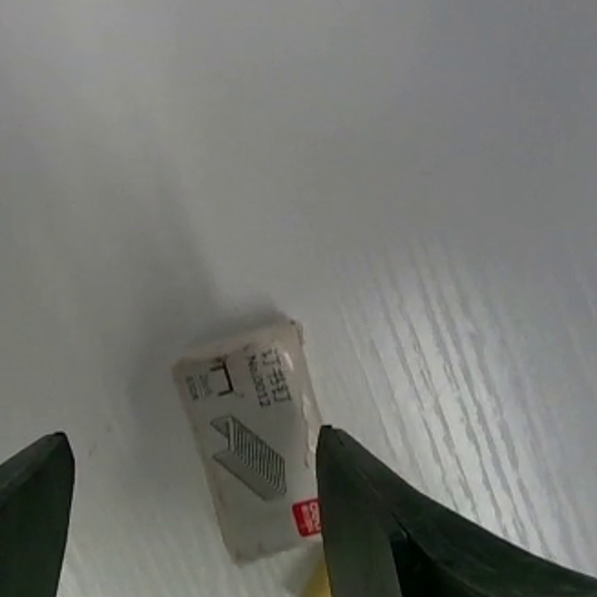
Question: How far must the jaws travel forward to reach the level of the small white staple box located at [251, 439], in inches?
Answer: About 0.5in along the axis.

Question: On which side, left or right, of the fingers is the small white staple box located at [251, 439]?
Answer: Right, no doubt.

